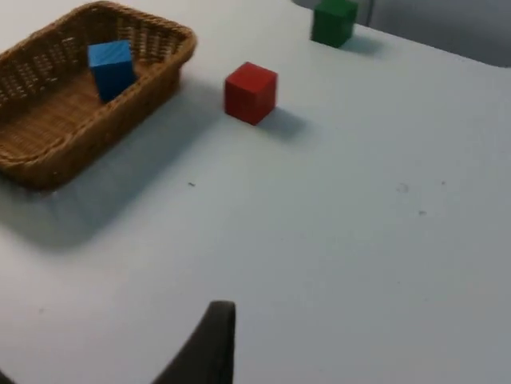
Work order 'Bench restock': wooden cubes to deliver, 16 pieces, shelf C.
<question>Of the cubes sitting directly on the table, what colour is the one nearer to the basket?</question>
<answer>Red</answer>
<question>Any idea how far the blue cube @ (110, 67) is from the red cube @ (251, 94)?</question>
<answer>Around 0.176 m.</answer>
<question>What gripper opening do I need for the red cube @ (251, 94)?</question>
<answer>Just about 0.071 m.</answer>
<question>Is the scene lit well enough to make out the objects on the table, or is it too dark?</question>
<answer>Lit well enough</answer>
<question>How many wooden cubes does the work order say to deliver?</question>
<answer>16 pieces</answer>
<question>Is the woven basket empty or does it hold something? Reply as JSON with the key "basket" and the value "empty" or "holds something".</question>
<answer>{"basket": "holds something"}</answer>
